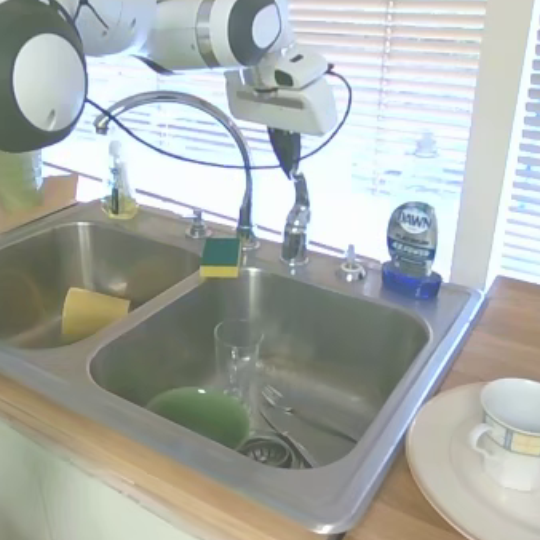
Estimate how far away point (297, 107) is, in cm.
88.3
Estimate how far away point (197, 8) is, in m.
0.771
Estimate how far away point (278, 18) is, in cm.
79.9
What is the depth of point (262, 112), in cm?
94.6
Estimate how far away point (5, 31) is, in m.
0.422
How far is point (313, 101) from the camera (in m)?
0.848
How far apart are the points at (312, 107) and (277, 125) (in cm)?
9.7
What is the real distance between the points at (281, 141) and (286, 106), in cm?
7.4
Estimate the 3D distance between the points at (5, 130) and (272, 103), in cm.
55.0
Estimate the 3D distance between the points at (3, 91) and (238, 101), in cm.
59.4
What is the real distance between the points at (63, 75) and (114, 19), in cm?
14.0
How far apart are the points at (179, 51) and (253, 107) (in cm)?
19.4
